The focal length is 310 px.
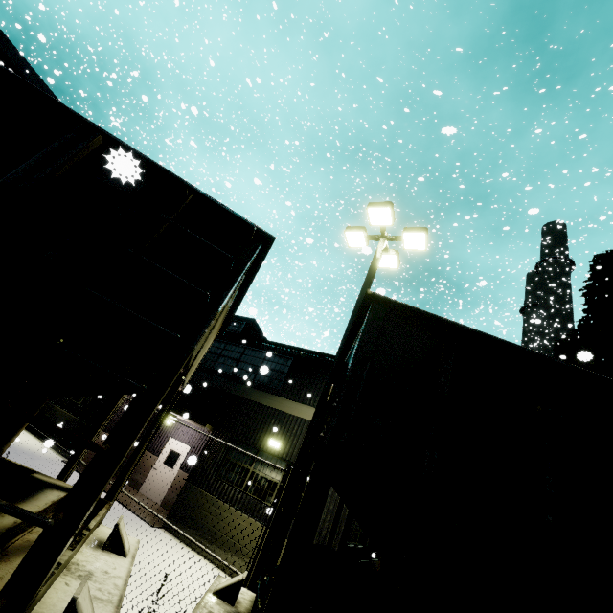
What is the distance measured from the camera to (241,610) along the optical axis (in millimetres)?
3277

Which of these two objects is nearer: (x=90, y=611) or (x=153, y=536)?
(x=90, y=611)

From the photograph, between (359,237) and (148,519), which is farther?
(148,519)

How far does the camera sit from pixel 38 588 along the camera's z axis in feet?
4.83

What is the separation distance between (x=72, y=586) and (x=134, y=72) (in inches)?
564

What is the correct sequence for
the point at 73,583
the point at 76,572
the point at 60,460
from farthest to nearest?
the point at 60,460, the point at 76,572, the point at 73,583

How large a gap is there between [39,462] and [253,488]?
8.29m

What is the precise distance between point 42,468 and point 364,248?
46.2ft

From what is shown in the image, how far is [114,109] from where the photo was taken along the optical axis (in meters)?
11.7

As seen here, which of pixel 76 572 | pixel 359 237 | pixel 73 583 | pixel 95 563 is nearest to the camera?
pixel 73 583

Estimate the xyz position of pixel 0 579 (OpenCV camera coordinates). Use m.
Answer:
(-2.06, 1.84, 2.07)

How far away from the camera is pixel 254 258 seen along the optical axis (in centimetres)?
279

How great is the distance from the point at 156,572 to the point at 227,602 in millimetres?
5885

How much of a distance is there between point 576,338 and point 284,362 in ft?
50.0

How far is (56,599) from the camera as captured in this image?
2.16m

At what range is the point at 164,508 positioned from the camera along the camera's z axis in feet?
43.0

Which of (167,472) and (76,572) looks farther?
(167,472)

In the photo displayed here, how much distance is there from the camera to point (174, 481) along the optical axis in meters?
13.7

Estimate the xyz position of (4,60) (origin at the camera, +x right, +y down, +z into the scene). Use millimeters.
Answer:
(-16145, -13126, 16375)

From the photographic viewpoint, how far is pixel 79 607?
1837 mm

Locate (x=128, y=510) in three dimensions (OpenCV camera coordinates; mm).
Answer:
(-6291, 7240, 10852)

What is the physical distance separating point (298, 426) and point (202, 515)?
4.33 meters

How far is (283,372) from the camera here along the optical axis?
1313cm
